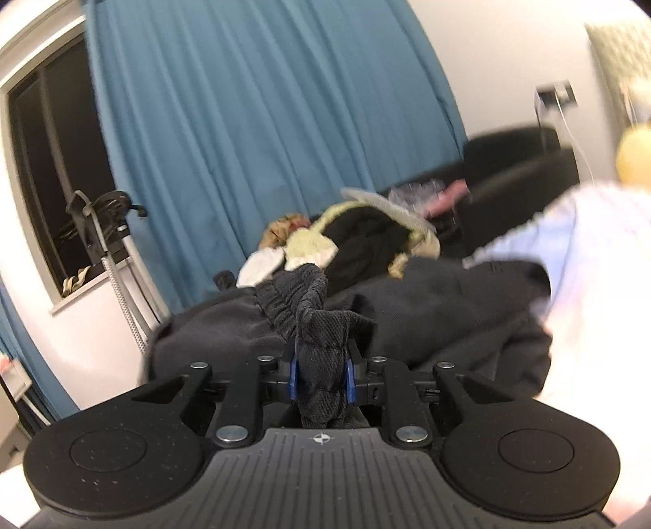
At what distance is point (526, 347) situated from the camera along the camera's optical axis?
0.213 m

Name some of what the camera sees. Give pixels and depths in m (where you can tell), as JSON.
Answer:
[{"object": "crumpled black garment", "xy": [427, 318], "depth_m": 0.195}, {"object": "teal curtain", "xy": [265, 121], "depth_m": 1.211}, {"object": "tripod", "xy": [109, 243], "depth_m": 0.899}, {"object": "pastel bedsheet", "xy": [601, 293]}]

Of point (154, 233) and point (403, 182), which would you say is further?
point (403, 182)

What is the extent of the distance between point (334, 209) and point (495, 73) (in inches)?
42.85

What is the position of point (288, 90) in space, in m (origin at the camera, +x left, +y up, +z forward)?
(0.154, 0.816, 1.197)

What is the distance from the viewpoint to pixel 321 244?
0.946m

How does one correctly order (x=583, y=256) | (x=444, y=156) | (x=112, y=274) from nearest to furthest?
(x=583, y=256), (x=112, y=274), (x=444, y=156)

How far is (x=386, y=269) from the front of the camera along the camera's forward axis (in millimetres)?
913

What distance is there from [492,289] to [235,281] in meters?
1.206

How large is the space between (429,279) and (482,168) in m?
1.453

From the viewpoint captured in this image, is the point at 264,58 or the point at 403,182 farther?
the point at 403,182

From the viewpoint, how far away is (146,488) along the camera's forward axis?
4.1 centimetres

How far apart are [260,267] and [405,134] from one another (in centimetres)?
101.5

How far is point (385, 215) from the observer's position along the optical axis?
3.326 feet

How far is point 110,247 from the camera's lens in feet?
3.059

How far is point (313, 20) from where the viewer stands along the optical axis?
1.139 metres

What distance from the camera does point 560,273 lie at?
29.4 centimetres

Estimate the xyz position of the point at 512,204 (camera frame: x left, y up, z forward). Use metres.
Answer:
(-0.563, 0.203, 0.770)
